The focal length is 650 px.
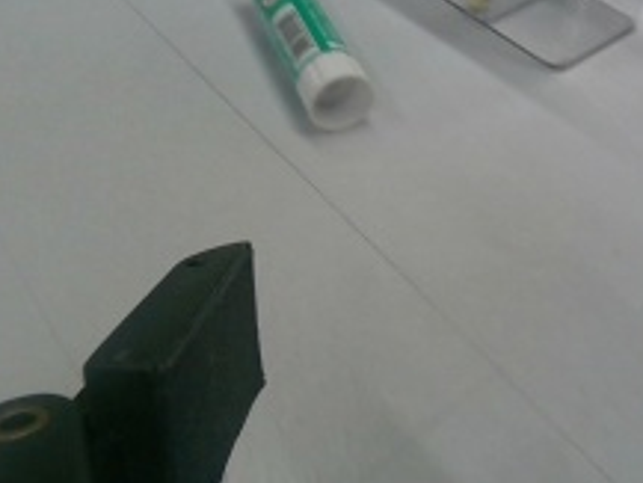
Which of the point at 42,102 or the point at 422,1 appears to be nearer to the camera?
the point at 42,102

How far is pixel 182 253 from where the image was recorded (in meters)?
0.212

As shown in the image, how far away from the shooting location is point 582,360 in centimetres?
17.8

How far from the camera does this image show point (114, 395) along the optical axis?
69mm

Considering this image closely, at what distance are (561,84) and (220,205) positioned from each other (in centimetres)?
14.4

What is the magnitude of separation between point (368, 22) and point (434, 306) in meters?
0.150

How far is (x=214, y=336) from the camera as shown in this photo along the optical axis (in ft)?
0.268

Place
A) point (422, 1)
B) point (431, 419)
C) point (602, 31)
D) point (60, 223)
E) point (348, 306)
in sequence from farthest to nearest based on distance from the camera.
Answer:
point (422, 1), point (602, 31), point (60, 223), point (348, 306), point (431, 419)

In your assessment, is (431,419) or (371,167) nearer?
(431,419)

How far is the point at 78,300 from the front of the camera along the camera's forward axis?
20.4 cm

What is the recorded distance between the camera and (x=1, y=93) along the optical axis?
0.875 ft

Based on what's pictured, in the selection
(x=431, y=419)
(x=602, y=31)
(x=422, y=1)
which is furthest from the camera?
(x=422, y=1)

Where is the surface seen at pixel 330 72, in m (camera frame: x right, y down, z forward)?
(0.004, -0.058, 0.225)

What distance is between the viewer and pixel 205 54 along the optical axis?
0.275m

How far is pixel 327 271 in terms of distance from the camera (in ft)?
0.668

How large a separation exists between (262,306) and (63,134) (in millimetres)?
109

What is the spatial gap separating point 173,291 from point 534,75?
0.215 metres

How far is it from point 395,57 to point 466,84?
3.3 cm

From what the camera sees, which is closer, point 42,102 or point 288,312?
point 288,312

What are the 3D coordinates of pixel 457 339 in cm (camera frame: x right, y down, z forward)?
(4.0, 2.9, 18.5)

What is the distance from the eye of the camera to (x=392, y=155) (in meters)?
0.233

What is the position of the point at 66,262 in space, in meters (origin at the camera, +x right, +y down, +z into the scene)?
(-0.078, 0.007, 0.213)

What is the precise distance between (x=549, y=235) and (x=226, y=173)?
11.3cm
